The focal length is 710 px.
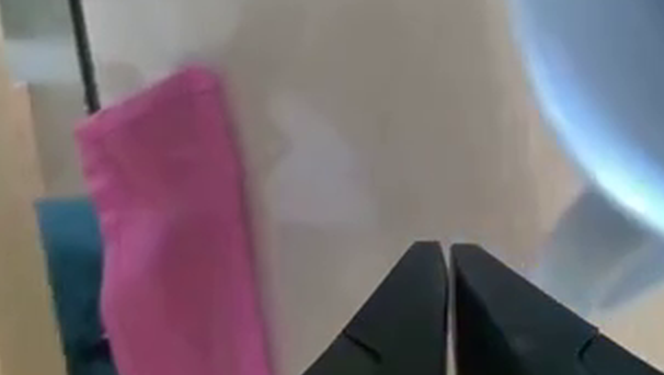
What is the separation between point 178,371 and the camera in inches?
14.45

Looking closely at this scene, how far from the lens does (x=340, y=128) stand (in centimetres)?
28.0

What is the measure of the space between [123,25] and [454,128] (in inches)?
9.75

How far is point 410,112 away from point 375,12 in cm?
4.0

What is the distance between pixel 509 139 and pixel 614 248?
0.154 ft

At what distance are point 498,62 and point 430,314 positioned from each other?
0.507 feet

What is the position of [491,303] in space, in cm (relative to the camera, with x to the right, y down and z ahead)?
(1.9, 1.4, 8.5)

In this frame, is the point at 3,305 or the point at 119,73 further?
the point at 119,73

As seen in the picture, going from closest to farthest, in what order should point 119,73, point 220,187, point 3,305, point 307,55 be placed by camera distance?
1. point 3,305
2. point 307,55
3. point 220,187
4. point 119,73

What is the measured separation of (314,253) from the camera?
11.86 inches

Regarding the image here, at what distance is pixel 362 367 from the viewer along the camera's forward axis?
68mm

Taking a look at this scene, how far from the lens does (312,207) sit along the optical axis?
29.8cm

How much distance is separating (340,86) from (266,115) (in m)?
0.050

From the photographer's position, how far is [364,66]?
0.874 ft

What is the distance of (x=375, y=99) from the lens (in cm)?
26.3

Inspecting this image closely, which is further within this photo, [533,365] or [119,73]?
[119,73]

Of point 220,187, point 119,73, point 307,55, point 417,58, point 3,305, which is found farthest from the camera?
point 119,73

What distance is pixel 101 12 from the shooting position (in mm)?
432

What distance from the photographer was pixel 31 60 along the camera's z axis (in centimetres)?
52.7

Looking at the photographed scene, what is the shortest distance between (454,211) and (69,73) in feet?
1.079

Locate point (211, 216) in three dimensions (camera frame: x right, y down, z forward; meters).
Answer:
(-0.056, 0.013, 0.343)

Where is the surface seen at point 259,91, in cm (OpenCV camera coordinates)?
(-3.1, -4.3, 31.8)

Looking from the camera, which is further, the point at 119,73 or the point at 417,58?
the point at 119,73
